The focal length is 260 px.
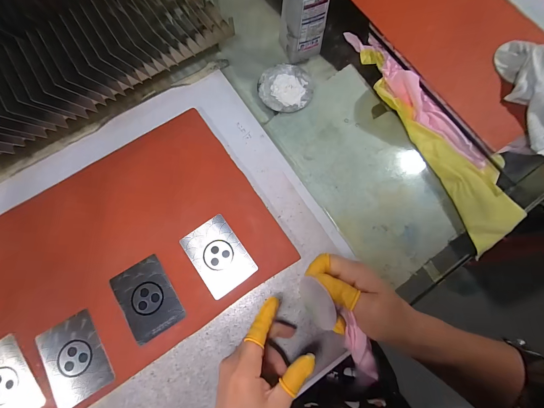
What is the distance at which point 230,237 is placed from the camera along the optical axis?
33.3 cm

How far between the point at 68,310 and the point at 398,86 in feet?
1.73

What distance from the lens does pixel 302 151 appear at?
38.1 centimetres

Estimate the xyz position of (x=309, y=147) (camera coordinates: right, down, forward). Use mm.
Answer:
(55, -83, 382)

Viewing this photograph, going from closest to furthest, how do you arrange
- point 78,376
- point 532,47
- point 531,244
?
point 78,376, point 532,47, point 531,244

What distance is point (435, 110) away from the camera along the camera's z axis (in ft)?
1.25

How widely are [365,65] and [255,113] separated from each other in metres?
0.20

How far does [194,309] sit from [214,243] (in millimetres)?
81

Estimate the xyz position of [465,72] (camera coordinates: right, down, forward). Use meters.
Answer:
(0.296, -0.202, 0.398)

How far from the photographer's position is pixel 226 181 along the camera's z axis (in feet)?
1.16

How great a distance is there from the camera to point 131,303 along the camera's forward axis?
1.017 ft

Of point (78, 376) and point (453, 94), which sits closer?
point (78, 376)

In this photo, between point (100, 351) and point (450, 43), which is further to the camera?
point (450, 43)

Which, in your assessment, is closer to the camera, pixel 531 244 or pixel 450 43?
pixel 450 43

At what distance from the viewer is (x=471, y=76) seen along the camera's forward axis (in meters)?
0.39

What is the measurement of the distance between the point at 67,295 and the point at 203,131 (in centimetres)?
26.8

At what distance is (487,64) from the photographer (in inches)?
15.17

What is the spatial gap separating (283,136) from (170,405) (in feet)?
1.20

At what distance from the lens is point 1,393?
0.948 ft

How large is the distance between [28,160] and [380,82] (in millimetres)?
523

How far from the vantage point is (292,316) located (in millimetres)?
320

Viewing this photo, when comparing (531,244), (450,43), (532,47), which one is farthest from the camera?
(531,244)

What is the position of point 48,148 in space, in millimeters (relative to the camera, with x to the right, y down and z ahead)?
(-318, -79, 371)
